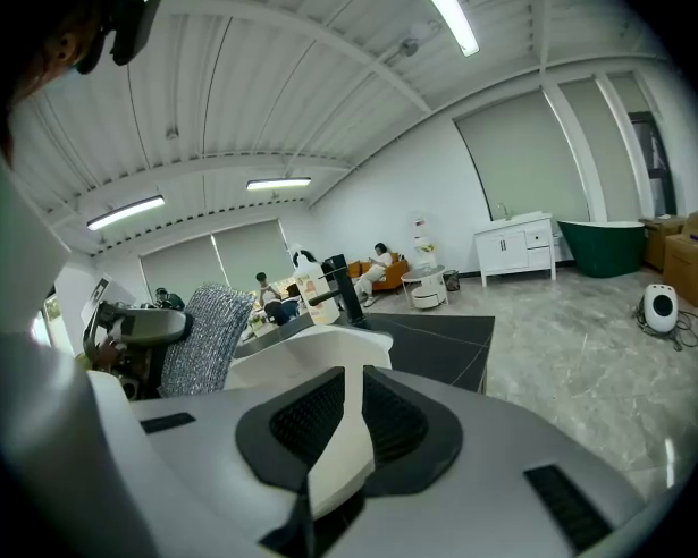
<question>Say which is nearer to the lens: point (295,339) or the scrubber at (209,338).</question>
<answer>the scrubber at (209,338)</answer>
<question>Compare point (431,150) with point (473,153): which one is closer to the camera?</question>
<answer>point (473,153)</answer>
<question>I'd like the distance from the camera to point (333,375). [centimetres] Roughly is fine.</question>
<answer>approx. 10 cm</answer>
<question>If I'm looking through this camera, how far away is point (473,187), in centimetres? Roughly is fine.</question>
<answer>approx. 207 cm</answer>
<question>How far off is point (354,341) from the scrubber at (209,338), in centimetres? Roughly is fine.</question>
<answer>approx. 20 cm</answer>
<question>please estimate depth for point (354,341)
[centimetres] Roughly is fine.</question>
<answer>approx. 26 cm</answer>
